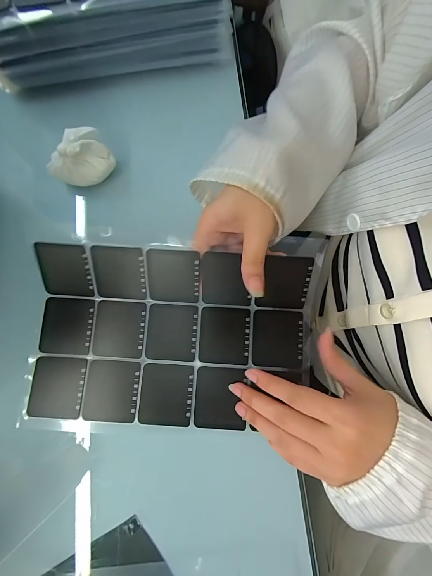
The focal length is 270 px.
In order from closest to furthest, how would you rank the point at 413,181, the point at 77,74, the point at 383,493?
the point at 383,493 < the point at 413,181 < the point at 77,74

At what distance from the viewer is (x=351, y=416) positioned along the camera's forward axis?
0.20 meters

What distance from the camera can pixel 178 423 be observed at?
0.826ft

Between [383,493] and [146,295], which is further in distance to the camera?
[146,295]

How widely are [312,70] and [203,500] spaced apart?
42.4 centimetres

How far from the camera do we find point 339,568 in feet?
1.73

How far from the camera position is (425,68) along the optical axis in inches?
7.89

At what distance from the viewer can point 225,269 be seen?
0.893 ft

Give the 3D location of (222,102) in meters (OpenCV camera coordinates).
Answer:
(0.010, -0.262, 0.375)

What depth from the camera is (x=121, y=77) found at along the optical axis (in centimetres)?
32.7

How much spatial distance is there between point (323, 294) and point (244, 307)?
153 millimetres

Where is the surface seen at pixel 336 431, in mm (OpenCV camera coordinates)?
(87, 104, 194)

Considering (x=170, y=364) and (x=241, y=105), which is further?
(x=241, y=105)

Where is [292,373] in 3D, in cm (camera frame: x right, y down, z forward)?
(7.5, 8.4, 26.2)

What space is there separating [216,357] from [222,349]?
0.01 metres

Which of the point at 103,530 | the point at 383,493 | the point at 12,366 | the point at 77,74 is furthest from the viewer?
the point at 12,366

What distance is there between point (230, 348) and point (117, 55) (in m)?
0.35

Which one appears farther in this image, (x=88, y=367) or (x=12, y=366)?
(x=12, y=366)

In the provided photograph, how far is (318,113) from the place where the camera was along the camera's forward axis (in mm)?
234

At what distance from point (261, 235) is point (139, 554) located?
29.3 cm

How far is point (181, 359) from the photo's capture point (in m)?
0.26

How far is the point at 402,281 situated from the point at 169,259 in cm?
20.3

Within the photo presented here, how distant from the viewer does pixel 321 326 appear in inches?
14.17
